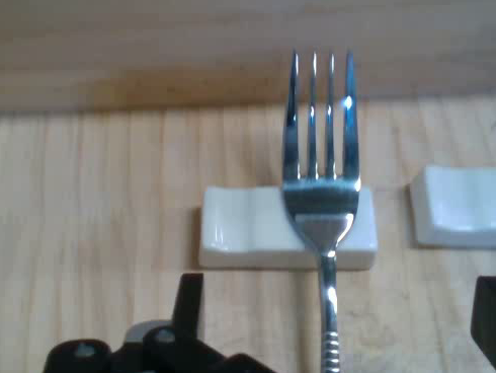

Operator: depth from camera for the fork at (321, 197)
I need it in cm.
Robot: 25.6 cm
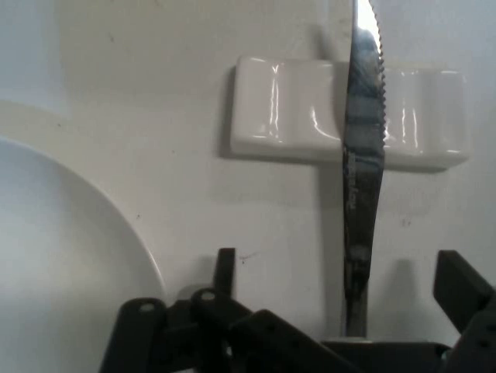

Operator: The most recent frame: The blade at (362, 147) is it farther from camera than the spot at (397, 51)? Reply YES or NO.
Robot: NO
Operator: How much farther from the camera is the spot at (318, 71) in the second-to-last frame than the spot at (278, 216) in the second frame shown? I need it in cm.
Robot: 7.6 cm
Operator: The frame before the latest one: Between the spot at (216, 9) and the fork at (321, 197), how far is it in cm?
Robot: 8.9 cm
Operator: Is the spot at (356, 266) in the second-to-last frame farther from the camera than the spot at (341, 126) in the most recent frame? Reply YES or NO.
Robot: YES
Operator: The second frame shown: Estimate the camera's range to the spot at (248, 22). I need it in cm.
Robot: 22.3 cm
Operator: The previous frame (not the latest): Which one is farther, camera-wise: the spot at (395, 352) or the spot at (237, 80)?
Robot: The spot at (237, 80)
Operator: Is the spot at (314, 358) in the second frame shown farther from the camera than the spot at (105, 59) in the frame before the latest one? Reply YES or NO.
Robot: NO
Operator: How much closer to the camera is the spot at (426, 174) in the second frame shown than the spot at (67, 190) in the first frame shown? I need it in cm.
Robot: 6.4 cm
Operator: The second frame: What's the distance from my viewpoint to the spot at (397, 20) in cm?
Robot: 22.7 cm
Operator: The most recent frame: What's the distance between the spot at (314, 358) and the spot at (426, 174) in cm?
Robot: 14.4 cm
